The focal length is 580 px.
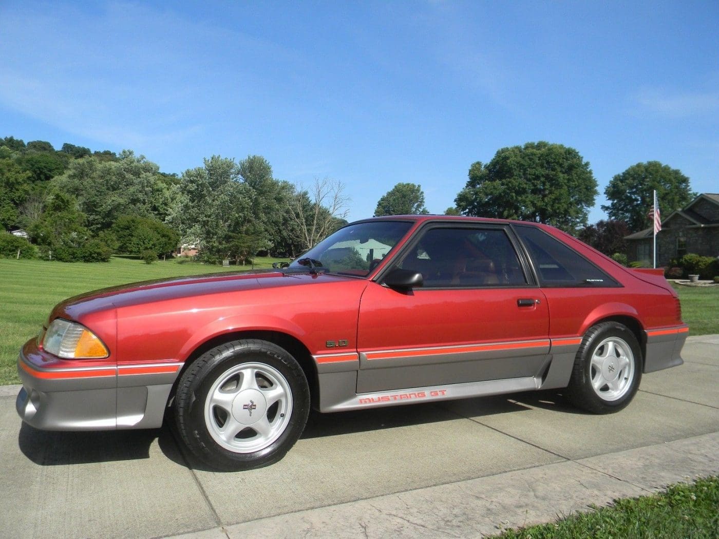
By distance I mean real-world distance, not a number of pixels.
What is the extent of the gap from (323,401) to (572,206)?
238 ft

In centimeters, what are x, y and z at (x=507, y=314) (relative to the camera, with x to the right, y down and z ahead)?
(108, 33, 423)

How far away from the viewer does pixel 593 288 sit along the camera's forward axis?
472 centimetres

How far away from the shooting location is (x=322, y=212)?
53094 mm

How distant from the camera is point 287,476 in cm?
340

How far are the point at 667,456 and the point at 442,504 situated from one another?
1753 mm

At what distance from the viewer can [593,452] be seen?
3881 mm

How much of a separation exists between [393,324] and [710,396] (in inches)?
141

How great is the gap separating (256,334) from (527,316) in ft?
6.67

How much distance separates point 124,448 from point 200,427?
87 centimetres

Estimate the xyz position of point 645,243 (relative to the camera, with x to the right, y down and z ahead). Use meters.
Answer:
(25.98, -2.40, 53.00)

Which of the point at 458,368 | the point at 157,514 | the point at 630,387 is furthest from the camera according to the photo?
the point at 630,387

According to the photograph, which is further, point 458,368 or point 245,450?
point 458,368

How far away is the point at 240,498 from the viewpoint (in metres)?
3.08

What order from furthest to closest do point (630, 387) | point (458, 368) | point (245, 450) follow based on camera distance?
1. point (630, 387)
2. point (458, 368)
3. point (245, 450)

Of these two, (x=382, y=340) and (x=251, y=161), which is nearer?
(x=382, y=340)

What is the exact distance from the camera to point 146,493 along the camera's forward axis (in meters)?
3.12

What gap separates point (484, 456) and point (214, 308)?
1.96 m

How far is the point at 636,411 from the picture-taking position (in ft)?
16.2

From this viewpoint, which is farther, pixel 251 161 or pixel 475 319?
pixel 251 161

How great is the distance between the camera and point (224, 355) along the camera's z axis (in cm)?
332

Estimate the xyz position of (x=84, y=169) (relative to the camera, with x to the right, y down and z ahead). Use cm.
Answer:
(-3332, -1216, 7062)

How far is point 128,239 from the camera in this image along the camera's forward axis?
54.1 metres
